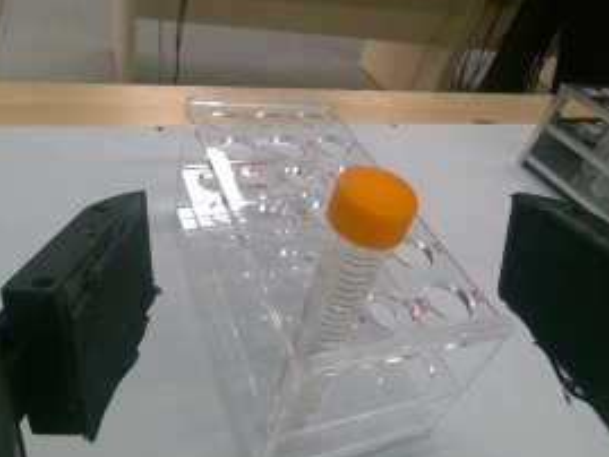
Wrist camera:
Set the gripper width for the orange cap at [370, 209]: how wide is it?
Answer: 0.019 meters.
